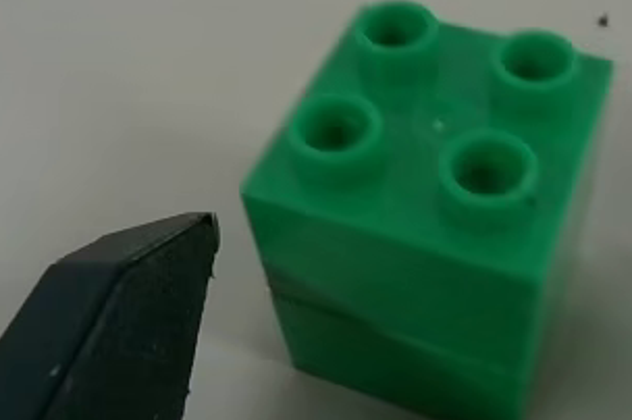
The small green studded plastic cube near [435, 204] sits 4 inches from the camera.
Taking its longest dimension, the small green studded plastic cube near [435, 204] measures about 2 inches.
